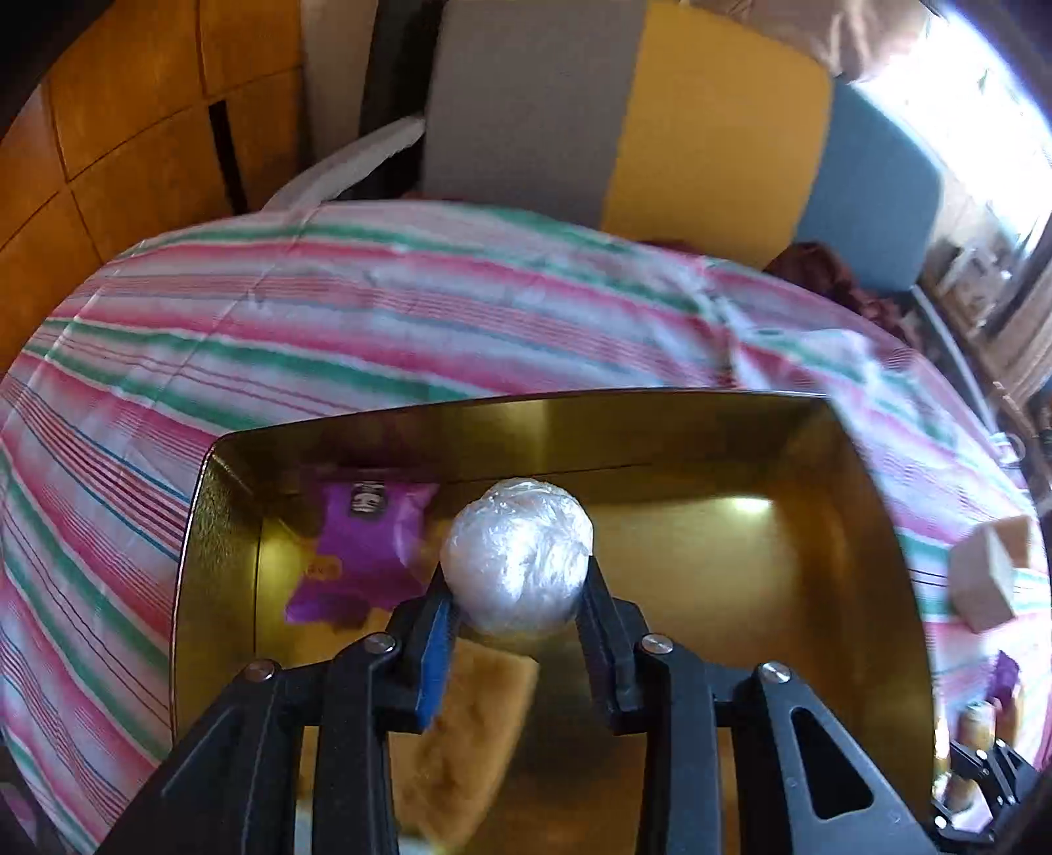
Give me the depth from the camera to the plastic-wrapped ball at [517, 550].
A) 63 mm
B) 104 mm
B
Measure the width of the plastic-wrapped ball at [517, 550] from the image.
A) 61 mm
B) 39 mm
B
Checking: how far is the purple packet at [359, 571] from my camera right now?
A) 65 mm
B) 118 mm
B
